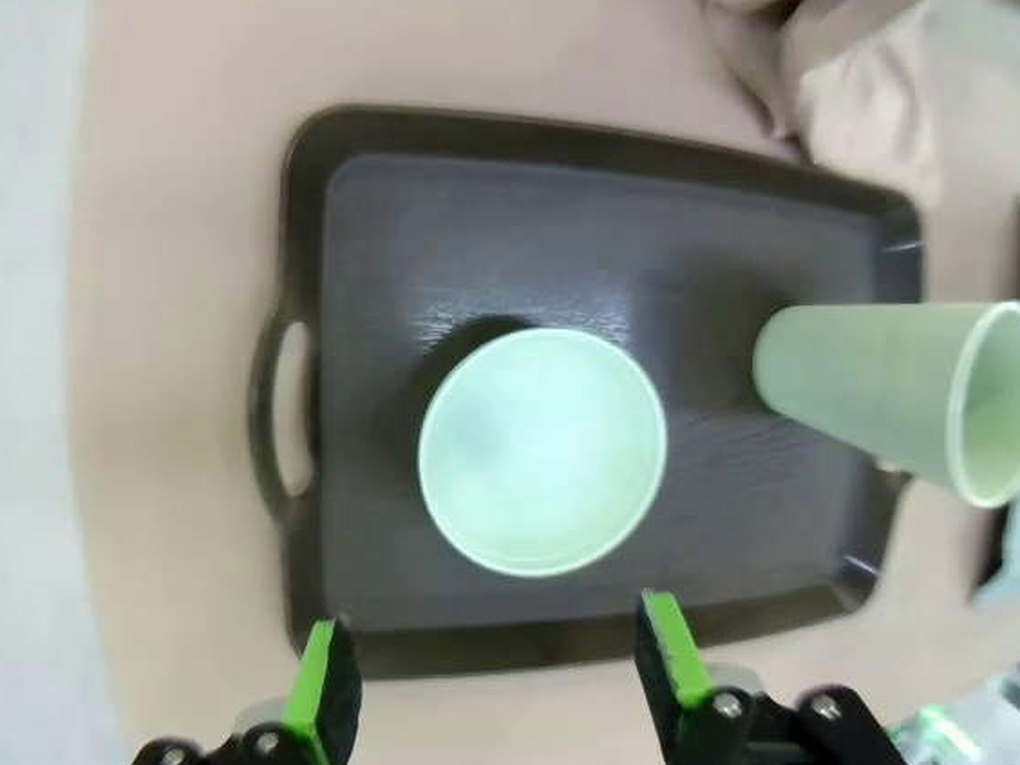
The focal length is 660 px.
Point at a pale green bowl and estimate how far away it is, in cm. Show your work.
Position in the image: (543, 449)
Edges: (542, 328), (542, 577)
Size in pixels = 577 - 328 = 249 px
Real size ≈ 12.3 cm
Depth = focal length · real size / size in pixels = 660 · 12.3 / 249 = 32.6 cm
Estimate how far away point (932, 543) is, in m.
0.460
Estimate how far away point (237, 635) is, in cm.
32.7
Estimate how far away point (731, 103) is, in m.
0.354
